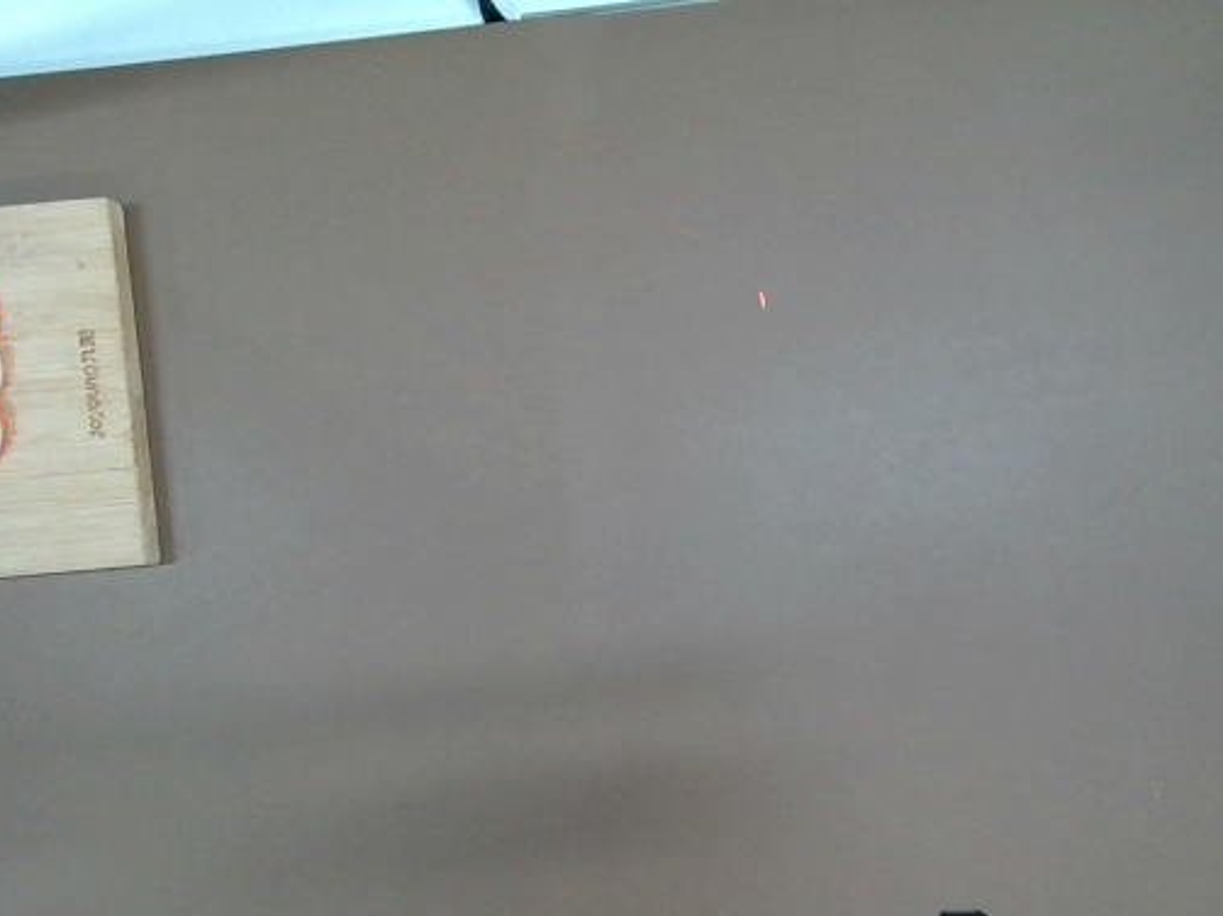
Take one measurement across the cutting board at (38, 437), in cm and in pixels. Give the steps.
Real size ~ 23.6 cm
Edge pixels: (19, 205), (50, 571)
Size in the image = sqrt((50 - 19)**2 + (571 - 205)**2) = 367 px
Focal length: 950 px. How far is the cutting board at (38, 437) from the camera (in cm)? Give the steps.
Depth = focal length * real size / size in the image = 950 * 23.6 / 367 = 61.1 cm
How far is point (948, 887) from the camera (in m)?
0.62
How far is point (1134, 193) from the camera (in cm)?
59.5
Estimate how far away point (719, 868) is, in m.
0.63
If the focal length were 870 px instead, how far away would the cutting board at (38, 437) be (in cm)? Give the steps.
Depth = focal length * real size / size in the image = 870 * 23.6 / 367 = 55.9 cm
